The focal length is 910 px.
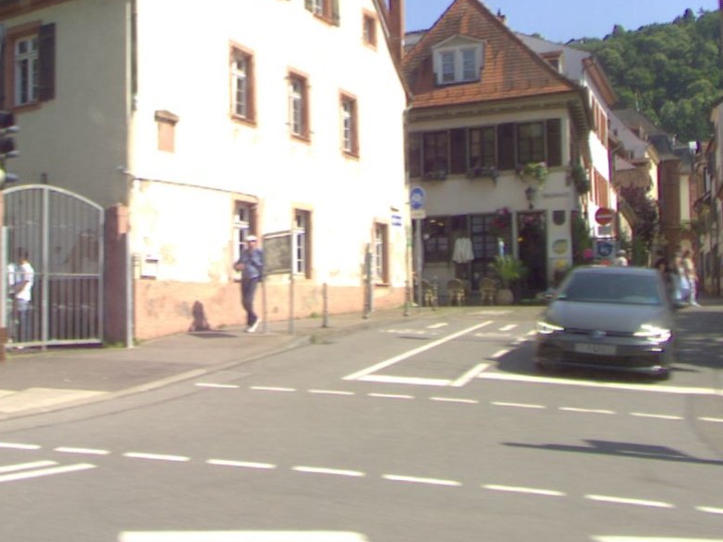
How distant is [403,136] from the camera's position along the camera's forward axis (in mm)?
27096

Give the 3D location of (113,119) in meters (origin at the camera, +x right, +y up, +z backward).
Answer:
(-4.51, 2.68, -16.06)

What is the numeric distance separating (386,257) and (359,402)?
50.7ft

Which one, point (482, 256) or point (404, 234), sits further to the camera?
point (482, 256)

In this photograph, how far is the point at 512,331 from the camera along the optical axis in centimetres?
1950

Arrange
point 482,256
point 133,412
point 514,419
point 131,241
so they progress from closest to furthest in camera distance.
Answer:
point 133,412
point 514,419
point 131,241
point 482,256

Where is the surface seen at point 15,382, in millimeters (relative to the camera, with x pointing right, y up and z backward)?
(-4257, -1339, -10650)

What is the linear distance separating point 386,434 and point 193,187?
394 inches

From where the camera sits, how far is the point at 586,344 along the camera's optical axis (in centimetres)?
1289

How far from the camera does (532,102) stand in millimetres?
31818

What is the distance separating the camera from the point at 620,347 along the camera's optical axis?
12.9 m

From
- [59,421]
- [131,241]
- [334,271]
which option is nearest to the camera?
[59,421]

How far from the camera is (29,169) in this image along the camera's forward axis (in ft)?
55.8

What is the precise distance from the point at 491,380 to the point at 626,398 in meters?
1.71

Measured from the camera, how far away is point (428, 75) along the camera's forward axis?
33.4 m

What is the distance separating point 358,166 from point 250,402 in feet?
48.4

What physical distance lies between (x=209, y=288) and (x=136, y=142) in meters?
3.36

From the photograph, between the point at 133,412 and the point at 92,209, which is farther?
the point at 92,209

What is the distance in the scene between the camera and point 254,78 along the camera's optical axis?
779 inches

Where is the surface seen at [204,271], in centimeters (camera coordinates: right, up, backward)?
(-313, -1, -1778)

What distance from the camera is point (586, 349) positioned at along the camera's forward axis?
12948 millimetres

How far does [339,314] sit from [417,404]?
488 inches

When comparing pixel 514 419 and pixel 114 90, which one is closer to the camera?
pixel 514 419
